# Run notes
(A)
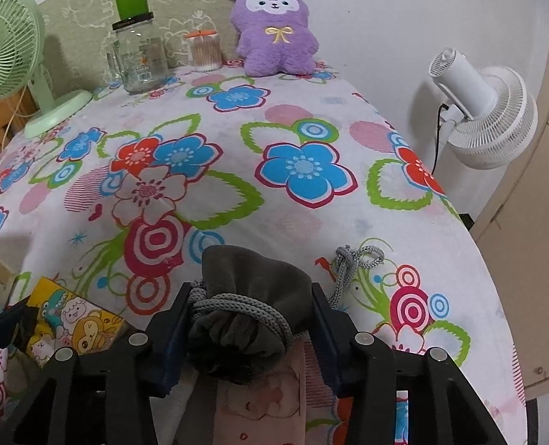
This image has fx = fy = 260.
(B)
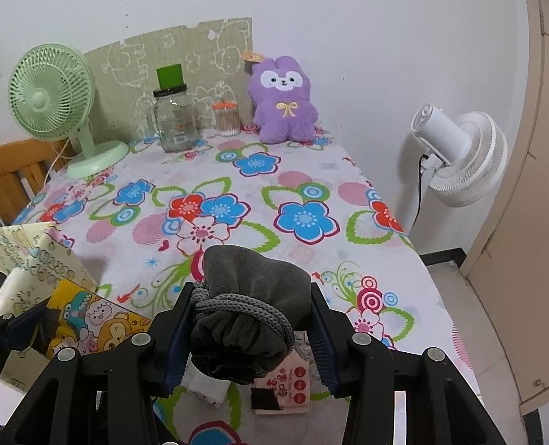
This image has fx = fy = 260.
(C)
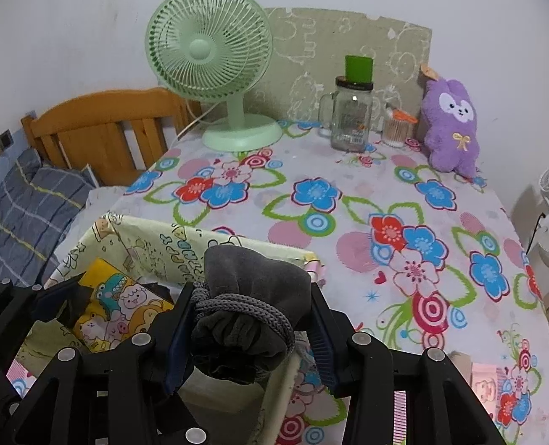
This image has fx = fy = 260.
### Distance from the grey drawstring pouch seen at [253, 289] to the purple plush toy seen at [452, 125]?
525 mm.

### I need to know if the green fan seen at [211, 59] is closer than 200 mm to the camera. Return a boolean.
False

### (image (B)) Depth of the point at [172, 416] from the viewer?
145 mm.

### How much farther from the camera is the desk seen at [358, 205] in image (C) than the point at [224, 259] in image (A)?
252 mm.

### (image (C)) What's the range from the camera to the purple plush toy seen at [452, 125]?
401 mm.

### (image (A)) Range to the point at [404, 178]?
204 mm.

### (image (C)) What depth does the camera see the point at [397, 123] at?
470 mm.

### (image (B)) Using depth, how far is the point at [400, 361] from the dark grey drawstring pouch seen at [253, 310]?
54 mm.

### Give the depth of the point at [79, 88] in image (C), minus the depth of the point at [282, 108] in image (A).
325 mm.

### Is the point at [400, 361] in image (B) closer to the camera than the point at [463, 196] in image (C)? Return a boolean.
True

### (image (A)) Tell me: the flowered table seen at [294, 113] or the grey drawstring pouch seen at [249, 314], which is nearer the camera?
The grey drawstring pouch.

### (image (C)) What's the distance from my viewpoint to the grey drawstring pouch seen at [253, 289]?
96 mm.

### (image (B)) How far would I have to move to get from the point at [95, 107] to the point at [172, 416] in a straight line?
722 mm.

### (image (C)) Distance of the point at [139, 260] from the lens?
232 mm.

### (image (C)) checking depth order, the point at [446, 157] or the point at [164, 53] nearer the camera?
The point at [164, 53].

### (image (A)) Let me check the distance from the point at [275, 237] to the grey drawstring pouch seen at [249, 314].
82 mm.

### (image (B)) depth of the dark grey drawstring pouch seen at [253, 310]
84 mm.

